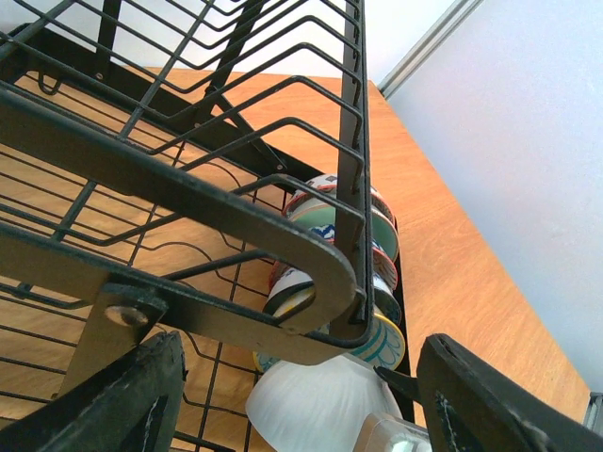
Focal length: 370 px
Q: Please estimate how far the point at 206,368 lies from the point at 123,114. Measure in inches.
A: 10.7
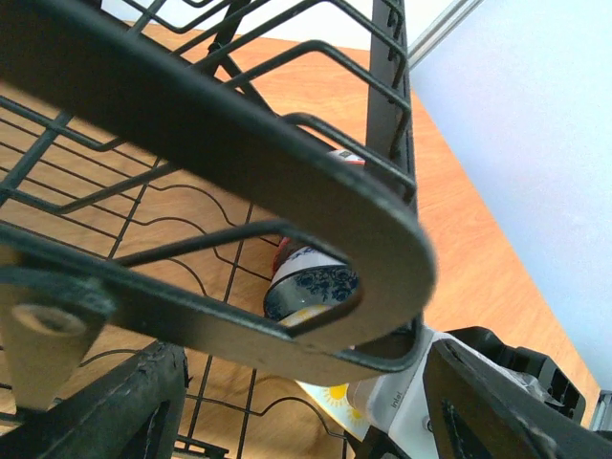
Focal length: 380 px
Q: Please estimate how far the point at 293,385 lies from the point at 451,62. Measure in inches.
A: 26.0
